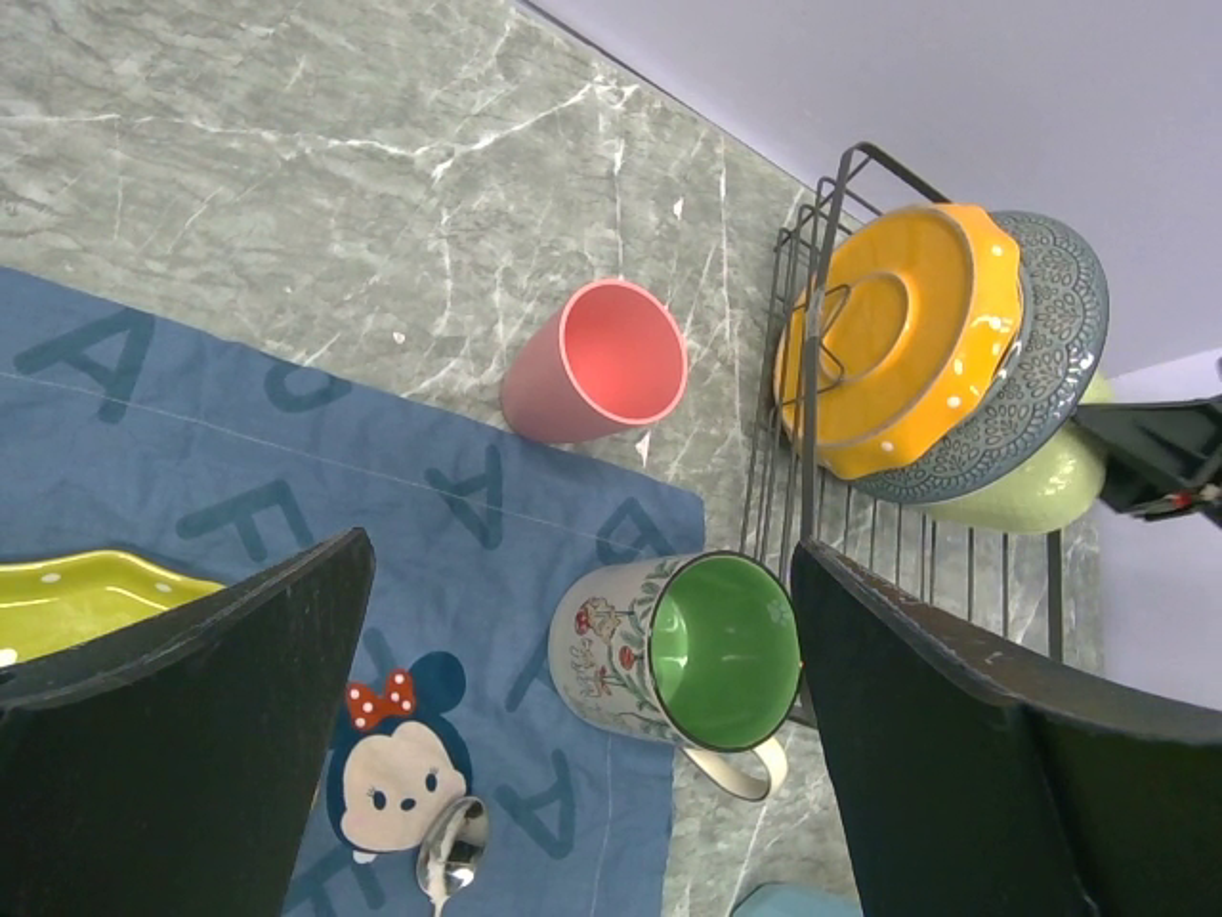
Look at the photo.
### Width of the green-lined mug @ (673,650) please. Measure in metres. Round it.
0.14 m

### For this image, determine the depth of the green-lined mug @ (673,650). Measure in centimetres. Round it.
47 cm

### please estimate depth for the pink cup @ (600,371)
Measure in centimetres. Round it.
45 cm

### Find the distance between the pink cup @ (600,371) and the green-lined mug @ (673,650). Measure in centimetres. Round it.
18 cm

